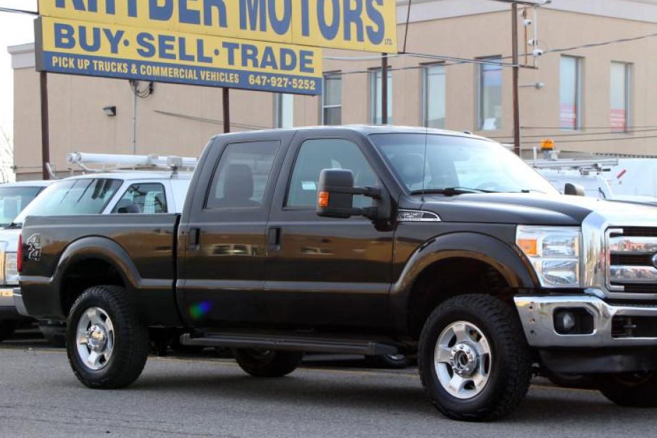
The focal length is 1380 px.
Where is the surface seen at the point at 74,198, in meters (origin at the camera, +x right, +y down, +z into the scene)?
(-2.87, -0.24, 15.76)

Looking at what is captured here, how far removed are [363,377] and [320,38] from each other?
16.4 m

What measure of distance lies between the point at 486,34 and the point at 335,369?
2284 centimetres

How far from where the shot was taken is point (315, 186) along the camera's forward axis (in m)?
10.4

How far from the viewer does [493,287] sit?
31.9 ft

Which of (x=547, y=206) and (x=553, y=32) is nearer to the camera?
(x=547, y=206)

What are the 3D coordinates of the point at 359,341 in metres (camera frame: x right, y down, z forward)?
(0.22, 0.88, 9.92)

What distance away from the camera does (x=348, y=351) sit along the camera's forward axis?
997 cm

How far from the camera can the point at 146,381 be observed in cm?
1239

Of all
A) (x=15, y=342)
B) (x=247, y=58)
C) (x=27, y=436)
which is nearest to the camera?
(x=27, y=436)

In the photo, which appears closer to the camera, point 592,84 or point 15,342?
point 15,342

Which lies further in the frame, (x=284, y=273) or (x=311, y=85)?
(x=311, y=85)

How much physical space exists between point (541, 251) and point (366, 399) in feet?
8.33

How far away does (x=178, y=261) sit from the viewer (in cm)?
1112

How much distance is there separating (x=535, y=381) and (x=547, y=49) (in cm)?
2360

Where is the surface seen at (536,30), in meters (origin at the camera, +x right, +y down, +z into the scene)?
(5.09, -4.62, 33.72)

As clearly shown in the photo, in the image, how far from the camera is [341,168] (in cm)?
1035

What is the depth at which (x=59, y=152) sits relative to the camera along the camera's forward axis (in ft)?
157

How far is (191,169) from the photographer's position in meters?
17.6

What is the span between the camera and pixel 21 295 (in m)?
12.7

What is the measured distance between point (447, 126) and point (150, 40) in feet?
38.1

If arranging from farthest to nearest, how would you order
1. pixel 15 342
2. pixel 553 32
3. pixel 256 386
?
pixel 553 32 > pixel 15 342 > pixel 256 386

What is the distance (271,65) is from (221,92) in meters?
14.7
